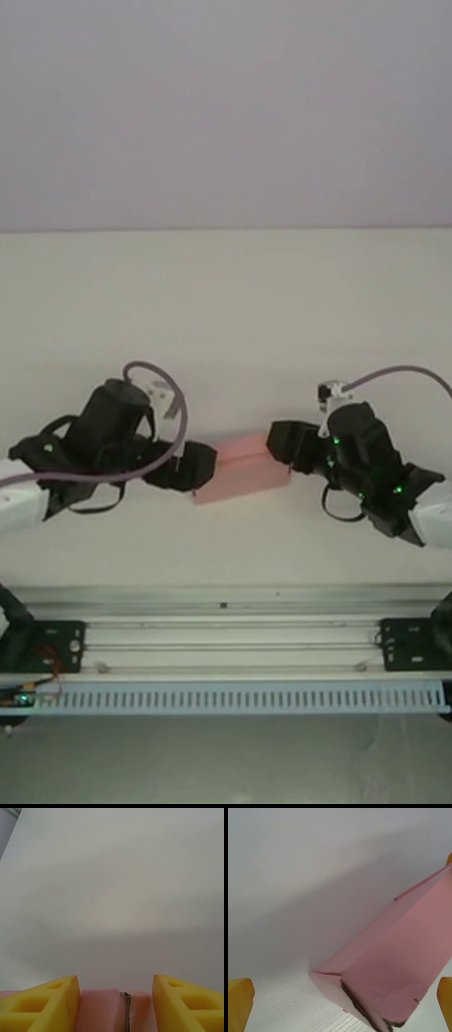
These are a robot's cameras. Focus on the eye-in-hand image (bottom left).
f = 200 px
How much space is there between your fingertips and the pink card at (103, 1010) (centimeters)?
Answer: 1.2
